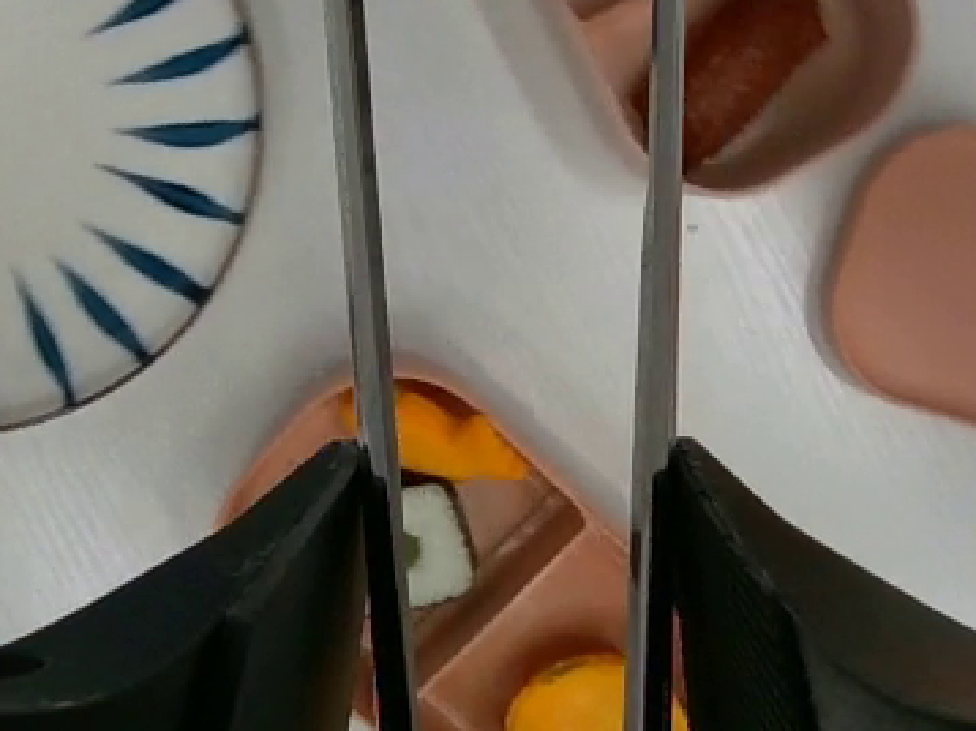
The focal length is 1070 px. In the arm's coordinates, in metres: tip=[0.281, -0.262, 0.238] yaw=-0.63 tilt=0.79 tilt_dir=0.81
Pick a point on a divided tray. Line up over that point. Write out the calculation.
Divided tray: pixel (541, 601)
Spot straight below the gripper: (434, 328)
Error right in the image: about 0.036 m
Error up in the image: about -0.097 m
Image right, in the arm's axes = (cos(yaw), sin(yaw)) = (cos(-0.63), sin(-0.63)) = (0.808, -0.589)
Image up, in the arm's axes = (-sin(yaw), cos(yaw)) = (0.589, 0.808)
Move = error right * image right + error up * image up = 0.036 * (0.808, -0.589) + (-0.097) * (0.589, 0.808) = (-0.028, -0.100) m
New position = tip + move = (0.281, -0.262) + (-0.028, -0.100) = (0.253, -0.362) m
Length of the move = sqrt((-0.028)^2 + (-0.100)^2) = 0.104 m
Lined up before moving (within 0.02 m)? 0.104 >= 0.02, so no
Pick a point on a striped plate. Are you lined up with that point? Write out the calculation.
Striped plate: pixel (44, 205)
Spot straight below the gripper: (434, 328)
Error right in the image: about -0.125 m
Error up in the image: about 0.041 m
Image right, in the arm's axes = (cos(yaw), sin(yaw)) = (cos(-0.63), sin(-0.63)) = (0.808, -0.589)
Image up, in the arm's axes = (-sin(yaw), cos(yaw)) = (0.589, 0.808)
Move = error right * image right + error up * image up = -0.125 * (0.808, -0.589) + 0.041 * (0.589, 0.808) = (-0.077, 0.107) m
New position = tip + move = (0.281, -0.262) + (-0.077, 0.107) = (0.204, -0.155) m
Length of the move = sqrt((-0.077)^2 + 0.107^2) = 0.132 m
Lined up (within 0.02 m)? 0.132 >= 0.02, so no
